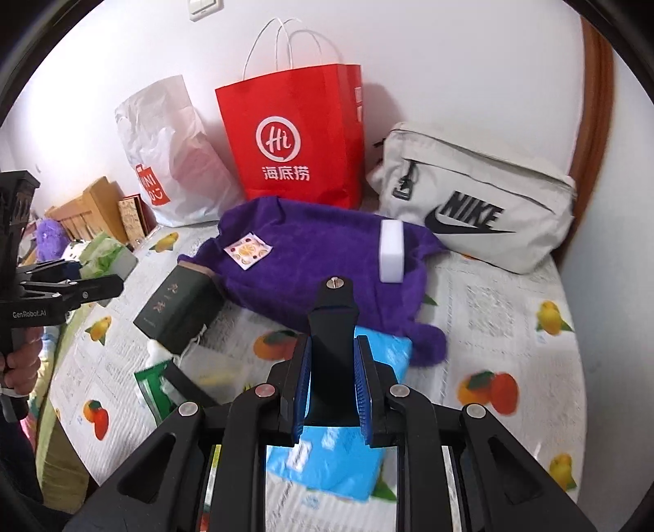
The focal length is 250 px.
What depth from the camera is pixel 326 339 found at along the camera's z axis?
11.8 centimetres

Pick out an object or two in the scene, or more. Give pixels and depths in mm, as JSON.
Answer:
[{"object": "red paper bag", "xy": [294, 135], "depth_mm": 351}, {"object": "blue tissue pack", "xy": [339, 454], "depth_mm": 159}, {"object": "fruit-print tablecloth", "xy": [511, 336], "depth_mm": 265}, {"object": "small fruit-print sachet", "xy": [248, 250], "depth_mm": 402}, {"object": "purple towel", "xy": [319, 270], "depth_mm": 367}, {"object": "dark green box", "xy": [180, 307], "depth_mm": 268}]

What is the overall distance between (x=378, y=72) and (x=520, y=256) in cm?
40.2

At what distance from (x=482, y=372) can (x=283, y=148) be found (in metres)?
0.435

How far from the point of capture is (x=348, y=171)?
38.7 centimetres

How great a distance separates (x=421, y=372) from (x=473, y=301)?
0.436ft

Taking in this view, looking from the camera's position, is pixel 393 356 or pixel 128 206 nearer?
pixel 393 356

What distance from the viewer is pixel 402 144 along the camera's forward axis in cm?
35.0

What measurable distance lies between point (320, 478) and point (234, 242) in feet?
1.252

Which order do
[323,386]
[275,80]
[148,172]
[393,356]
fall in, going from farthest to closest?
[148,172], [275,80], [393,356], [323,386]

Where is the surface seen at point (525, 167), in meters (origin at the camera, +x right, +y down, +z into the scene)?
(0.281, -0.160, 0.259)

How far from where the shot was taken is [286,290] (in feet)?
1.136

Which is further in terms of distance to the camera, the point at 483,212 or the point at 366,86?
the point at 366,86

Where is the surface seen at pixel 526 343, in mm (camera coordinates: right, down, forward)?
(258, 87, 254)

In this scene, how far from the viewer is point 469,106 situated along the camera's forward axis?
1.110 ft

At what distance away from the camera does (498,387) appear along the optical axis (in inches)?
8.82

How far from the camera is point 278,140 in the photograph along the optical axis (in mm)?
366

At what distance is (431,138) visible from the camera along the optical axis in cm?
31.6
